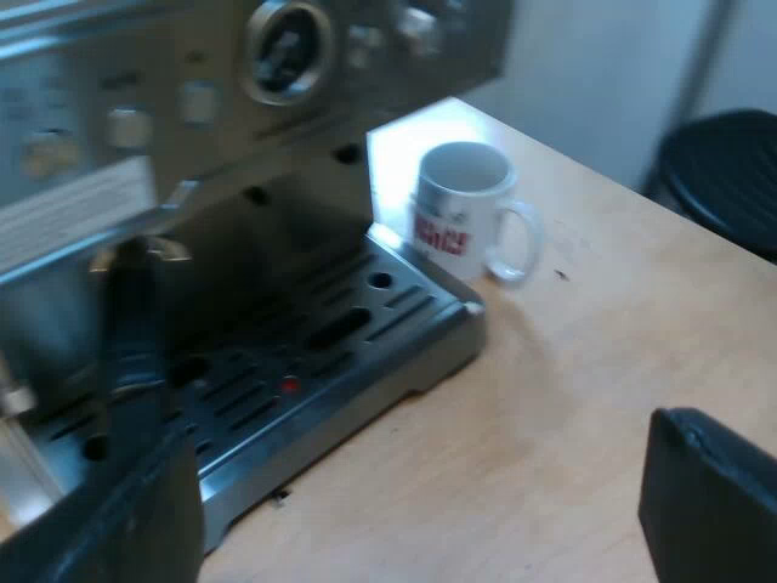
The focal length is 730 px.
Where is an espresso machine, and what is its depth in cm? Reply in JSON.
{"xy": [196, 261], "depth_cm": 47.1}
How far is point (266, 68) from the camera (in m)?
0.302
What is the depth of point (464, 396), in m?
0.539
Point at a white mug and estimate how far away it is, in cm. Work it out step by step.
Pixel: (463, 201)
Endpoints: (472, 278), (487, 145)
Span in the image = sqrt((487 - 472)^2 + (278 - 145)^2) = 134 px
True span: about 11.2 cm
Distance from the camera = focal length * true span / span in the image = 730 * 11.2 / 134 = 61.0 cm
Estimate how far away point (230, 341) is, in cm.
48.8
